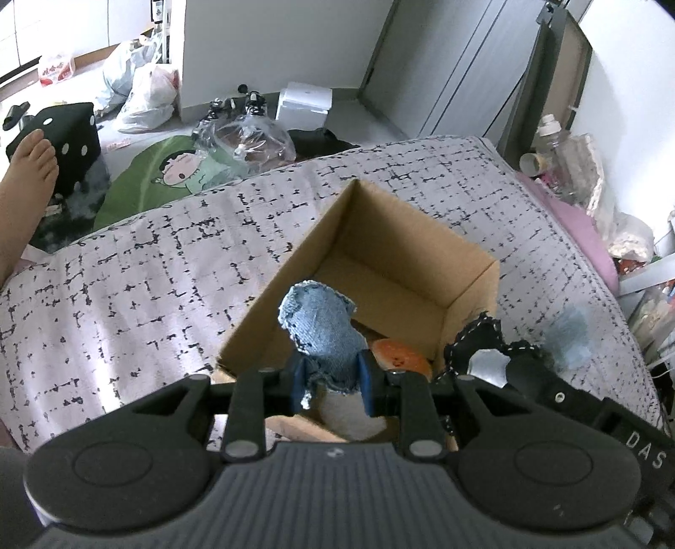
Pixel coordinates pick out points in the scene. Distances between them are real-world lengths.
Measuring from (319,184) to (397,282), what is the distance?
150 mm

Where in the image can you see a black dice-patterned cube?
(72, 139)

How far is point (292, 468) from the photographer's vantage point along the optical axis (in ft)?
0.177

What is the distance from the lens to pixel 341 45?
1096 millimetres

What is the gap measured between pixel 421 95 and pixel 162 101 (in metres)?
1.049

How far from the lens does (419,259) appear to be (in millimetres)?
288

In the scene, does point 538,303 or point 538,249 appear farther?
point 538,249

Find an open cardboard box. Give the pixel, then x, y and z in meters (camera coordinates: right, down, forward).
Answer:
(380, 270), at (0.047, -0.012, 0.319)

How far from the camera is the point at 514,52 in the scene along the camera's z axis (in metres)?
0.733

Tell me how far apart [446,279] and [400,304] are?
0.052m

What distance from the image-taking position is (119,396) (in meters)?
0.198

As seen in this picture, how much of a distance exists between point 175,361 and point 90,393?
3.38 inches

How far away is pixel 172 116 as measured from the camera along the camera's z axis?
40.08 inches

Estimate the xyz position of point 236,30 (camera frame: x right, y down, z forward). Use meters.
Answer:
(-0.351, -0.900, 0.815)

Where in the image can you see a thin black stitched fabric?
(477, 342)

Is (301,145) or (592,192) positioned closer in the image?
(592,192)

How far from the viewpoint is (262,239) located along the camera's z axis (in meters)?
0.311

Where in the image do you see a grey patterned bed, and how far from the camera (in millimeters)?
[127,275], 249 millimeters

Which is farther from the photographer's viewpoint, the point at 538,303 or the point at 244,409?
the point at 538,303

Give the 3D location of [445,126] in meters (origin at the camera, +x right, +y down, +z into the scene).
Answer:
(0.458, -0.642, 1.125)

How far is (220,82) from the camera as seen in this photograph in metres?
0.982
